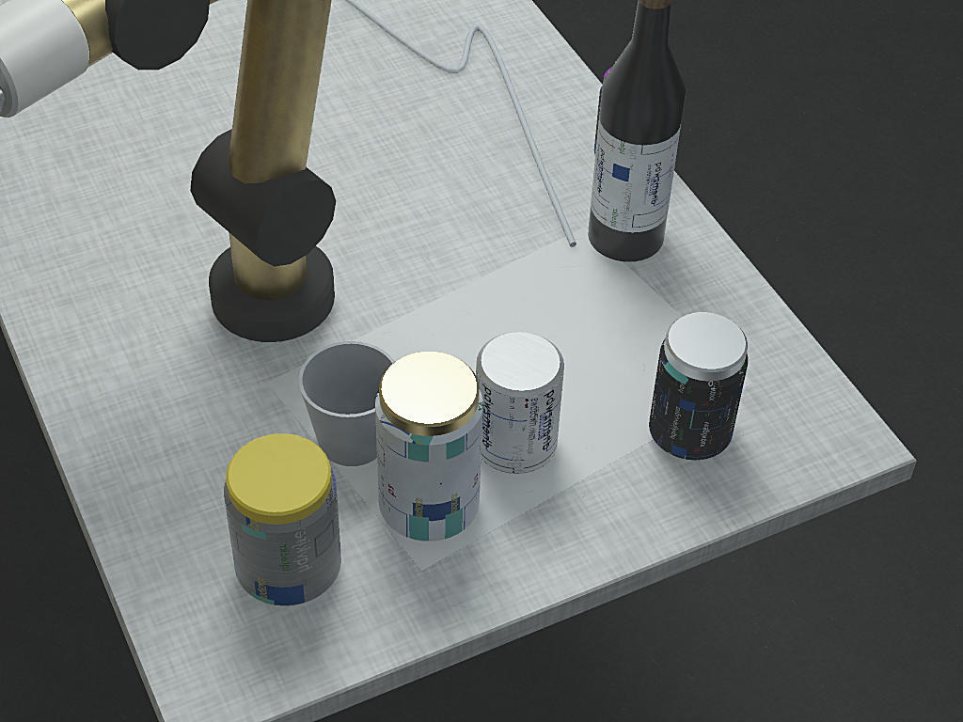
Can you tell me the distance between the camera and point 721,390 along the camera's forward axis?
1387 millimetres

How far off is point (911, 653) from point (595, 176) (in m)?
0.957

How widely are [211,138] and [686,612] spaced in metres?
0.944

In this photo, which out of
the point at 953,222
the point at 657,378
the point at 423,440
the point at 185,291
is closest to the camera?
the point at 423,440

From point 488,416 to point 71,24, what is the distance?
1.517 ft

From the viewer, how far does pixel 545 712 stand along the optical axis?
2.127 meters

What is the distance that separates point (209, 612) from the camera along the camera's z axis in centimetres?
134.4

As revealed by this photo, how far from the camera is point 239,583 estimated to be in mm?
1363

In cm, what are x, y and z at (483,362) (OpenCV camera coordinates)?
(0.2, 0.1, 138.5)

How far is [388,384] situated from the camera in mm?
1308

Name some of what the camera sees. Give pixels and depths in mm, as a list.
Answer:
- jar [283, 519]: 1262 mm
- can [519, 400]: 1369 mm

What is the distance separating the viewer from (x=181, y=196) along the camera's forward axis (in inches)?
65.94

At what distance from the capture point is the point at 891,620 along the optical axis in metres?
2.233

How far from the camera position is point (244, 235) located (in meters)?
1.444

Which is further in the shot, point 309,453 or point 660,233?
point 660,233

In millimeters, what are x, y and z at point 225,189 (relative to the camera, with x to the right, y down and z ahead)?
(-224, -150, 1447)

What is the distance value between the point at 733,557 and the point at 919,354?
1.666ft

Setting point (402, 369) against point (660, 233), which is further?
point (660, 233)
